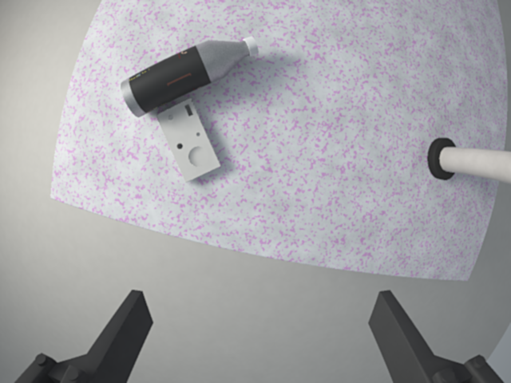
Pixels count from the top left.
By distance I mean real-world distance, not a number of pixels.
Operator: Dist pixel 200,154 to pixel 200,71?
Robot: Around 12.7 cm.
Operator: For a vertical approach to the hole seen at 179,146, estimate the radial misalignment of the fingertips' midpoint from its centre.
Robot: Around 12.3 cm.
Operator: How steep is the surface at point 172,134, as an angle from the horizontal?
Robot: Around 0°.
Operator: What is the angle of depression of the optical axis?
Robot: Around 80°.
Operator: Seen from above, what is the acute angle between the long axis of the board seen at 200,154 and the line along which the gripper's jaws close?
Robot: Around 66°.
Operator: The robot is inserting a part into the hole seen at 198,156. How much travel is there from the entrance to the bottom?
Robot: Around 0.3 cm.
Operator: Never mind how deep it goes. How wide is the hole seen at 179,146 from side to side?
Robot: Around 1.0 cm.
